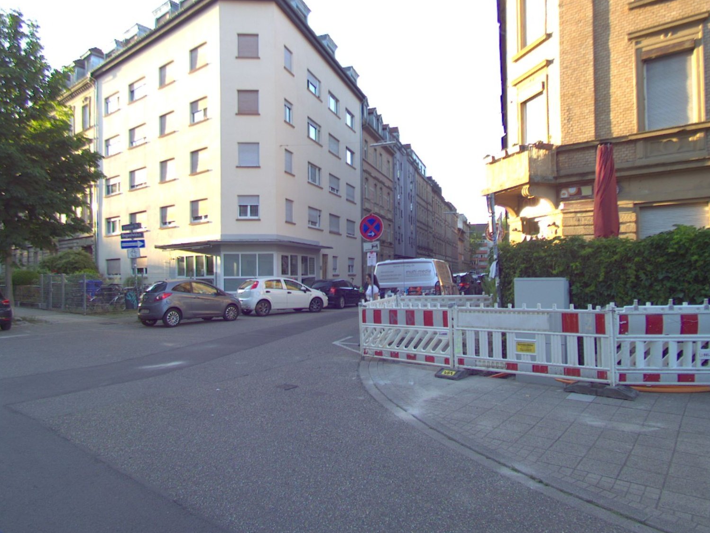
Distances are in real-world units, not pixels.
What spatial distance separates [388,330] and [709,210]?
31.6ft

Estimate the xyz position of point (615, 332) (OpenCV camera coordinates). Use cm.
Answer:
(326, 81, 610)

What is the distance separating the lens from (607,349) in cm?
611

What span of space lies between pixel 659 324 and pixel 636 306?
0.34 metres

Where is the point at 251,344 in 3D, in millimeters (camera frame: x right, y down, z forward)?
(-2378, 1727, 10740)

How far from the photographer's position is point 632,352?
6.07m

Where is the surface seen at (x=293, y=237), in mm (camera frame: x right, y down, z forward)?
(-3584, -1639, 27373)

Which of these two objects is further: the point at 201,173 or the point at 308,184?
the point at 308,184

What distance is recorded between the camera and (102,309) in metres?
20.2

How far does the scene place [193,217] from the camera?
26.6m

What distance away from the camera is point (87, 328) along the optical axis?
49.8 feet

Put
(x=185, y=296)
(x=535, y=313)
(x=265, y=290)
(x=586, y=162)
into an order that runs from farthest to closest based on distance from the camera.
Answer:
(x=265, y=290), (x=185, y=296), (x=586, y=162), (x=535, y=313)

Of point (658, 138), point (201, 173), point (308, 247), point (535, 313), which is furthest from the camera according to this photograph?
point (308, 247)

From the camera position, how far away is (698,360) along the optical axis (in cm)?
601

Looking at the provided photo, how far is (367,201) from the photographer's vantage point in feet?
138

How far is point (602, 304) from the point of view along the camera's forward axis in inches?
286

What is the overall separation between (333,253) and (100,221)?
1734 centimetres

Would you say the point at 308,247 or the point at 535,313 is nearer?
the point at 535,313

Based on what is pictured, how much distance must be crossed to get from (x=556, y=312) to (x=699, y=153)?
8.97 meters

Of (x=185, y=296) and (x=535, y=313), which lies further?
(x=185, y=296)

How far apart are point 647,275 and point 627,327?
140 cm

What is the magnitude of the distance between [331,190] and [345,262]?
540 centimetres

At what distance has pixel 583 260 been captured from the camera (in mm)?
7491
